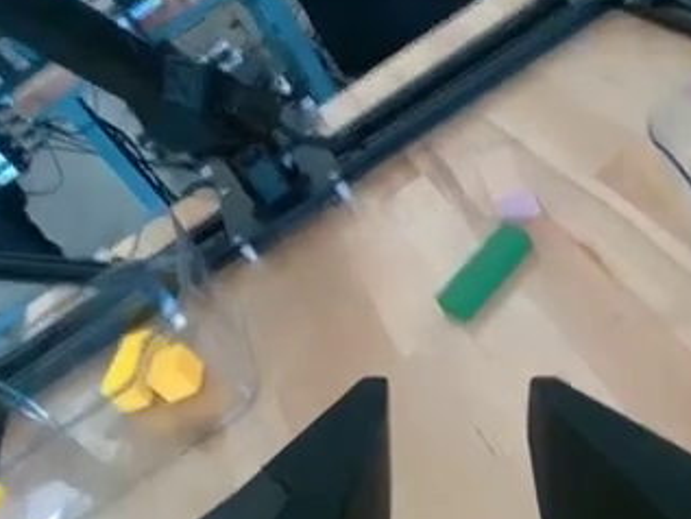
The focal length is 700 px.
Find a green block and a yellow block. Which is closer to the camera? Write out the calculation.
Green block: at (506, 249), depth ≈ 48.6 cm
Yellow block: at (175, 365), depth ≈ 55.5 cm
Comparison: 48.6 < 55.5
Answer: green block
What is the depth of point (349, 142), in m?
0.68
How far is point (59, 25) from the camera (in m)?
0.50
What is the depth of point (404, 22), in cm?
247.0
